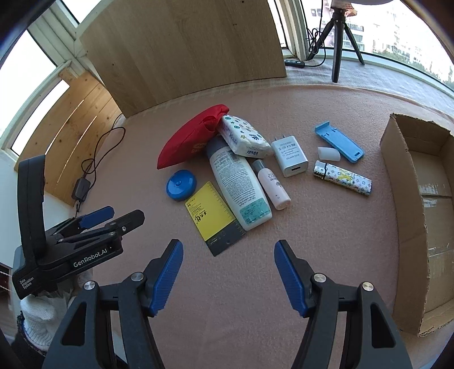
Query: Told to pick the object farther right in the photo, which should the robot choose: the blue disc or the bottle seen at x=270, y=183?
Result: The bottle.
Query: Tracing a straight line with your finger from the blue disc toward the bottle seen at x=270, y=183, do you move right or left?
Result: Right.
